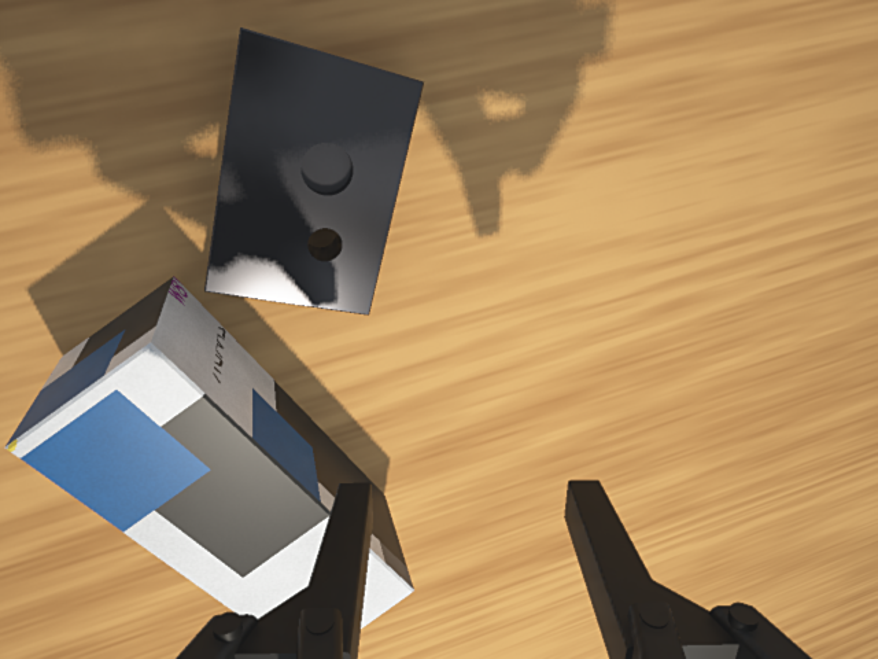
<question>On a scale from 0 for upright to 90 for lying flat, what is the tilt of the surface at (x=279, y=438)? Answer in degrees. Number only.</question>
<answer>0</answer>
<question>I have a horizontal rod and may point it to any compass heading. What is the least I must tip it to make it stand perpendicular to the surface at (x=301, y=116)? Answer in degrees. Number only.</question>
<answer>90</answer>
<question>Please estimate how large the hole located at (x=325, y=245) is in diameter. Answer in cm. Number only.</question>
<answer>1</answer>
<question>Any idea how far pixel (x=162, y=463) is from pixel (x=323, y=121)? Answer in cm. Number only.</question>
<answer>10</answer>
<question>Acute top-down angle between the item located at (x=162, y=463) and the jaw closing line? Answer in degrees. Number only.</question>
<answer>58</answer>
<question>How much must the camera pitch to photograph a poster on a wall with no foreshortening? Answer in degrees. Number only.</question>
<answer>61</answer>
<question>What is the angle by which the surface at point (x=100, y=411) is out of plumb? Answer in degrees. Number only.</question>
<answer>90</answer>
